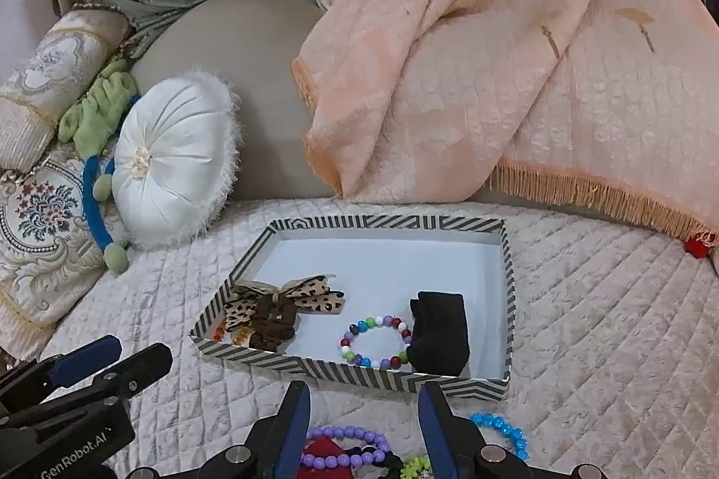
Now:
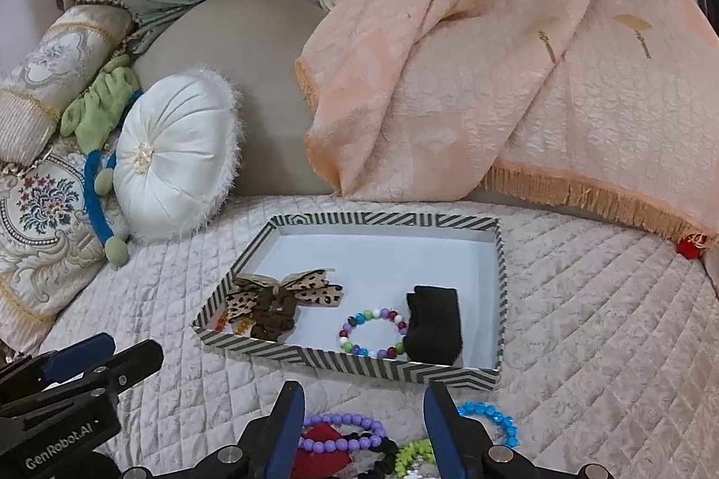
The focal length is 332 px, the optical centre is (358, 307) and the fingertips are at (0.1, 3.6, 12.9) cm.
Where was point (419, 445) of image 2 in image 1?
[424, 461]
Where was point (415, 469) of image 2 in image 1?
out of view
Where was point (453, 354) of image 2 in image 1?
[460, 364]
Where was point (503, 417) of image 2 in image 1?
[512, 429]
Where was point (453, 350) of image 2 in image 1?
[460, 359]
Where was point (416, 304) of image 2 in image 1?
[420, 311]
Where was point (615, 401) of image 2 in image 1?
[627, 410]
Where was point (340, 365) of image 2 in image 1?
[342, 376]
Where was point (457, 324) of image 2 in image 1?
[464, 331]
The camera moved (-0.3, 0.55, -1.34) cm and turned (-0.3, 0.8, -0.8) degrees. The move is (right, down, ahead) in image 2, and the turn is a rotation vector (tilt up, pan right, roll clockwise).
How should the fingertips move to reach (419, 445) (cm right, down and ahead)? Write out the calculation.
Same point in image 1: (424, 461)
Lens distortion: too large to triangulate
Depth ≈ 23.4 cm
Right of the camera ≈ 4.6 cm
Down from the camera ≈ 10.6 cm
Offset = (right, down, depth) − fingertips = (4.6, 10.6, 23.4) − (0.1, 3.6, 12.9) = (4.5, 7.0, 10.5) cm
If I closed now, would that point be between the fingertips? no
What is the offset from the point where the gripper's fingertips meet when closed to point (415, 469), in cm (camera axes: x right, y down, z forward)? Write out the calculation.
Same point in image 1: out of view, so can't triangulate
Depth ≈ 22.6 cm
Right of the camera ≈ 4.3 cm
Down from the camera ≈ 12.2 cm
Offset = (right, down, depth) − fingertips = (4.3, 12.2, 22.6) − (0.1, 3.6, 12.9) = (4.2, 8.6, 9.7) cm
If I closed now, would that point be between the fingertips? no
